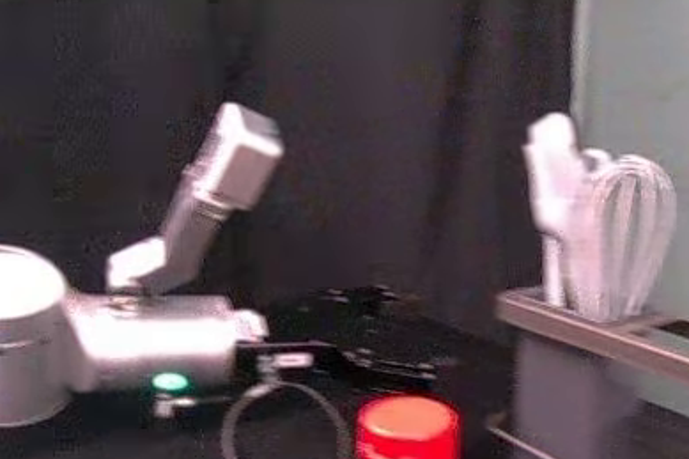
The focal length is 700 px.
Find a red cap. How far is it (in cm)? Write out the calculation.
Location: (408, 431)
Opposite edges: (356, 447), (457, 447)
Size in pixels = 457 − 356 = 101 px
True size ≈ 3.1 cm
Distance = focal length × true size ÷ size in pixels = 700 × 3.1 ÷ 101 = 21.5 cm
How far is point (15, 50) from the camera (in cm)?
67.5
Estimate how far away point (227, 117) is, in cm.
36.3
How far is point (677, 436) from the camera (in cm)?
58.4
